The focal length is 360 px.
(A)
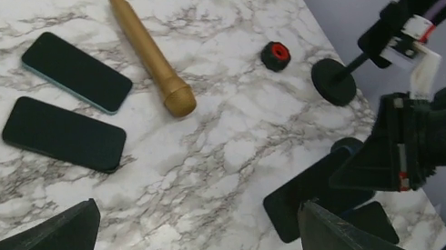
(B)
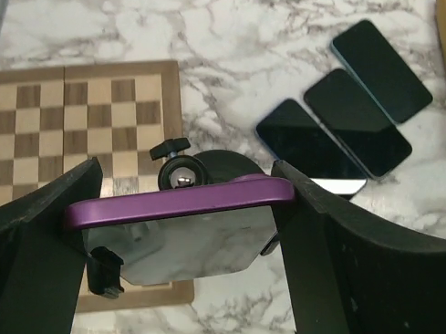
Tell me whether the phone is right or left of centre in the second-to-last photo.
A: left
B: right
A
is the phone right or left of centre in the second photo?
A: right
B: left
A
